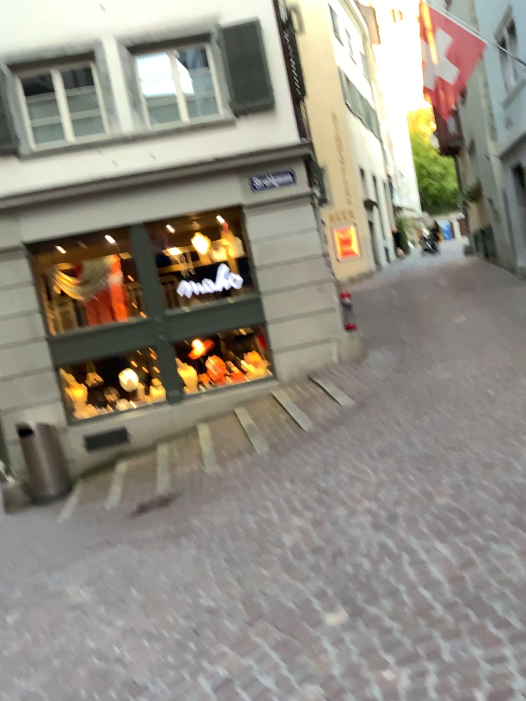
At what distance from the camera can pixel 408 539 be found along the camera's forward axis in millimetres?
3412

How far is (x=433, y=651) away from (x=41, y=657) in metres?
2.32

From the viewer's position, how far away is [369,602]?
2861 mm

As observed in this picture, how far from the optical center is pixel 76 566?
474 centimetres

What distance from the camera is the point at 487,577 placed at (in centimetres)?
275

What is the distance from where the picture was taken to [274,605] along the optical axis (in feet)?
10.3

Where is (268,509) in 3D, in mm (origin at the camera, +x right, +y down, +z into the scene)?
(55, 1356, 4781)

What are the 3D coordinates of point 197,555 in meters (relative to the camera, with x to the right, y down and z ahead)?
(-0.47, 1.54, 4.25)

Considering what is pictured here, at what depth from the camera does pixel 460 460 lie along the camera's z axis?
14.6 ft

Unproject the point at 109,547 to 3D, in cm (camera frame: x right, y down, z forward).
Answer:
(-129, 173, 497)

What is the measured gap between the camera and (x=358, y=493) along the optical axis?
4.44m

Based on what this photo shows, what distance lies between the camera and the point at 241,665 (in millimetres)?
2658

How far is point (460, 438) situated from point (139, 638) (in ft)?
9.84

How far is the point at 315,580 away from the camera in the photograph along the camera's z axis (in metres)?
3.28
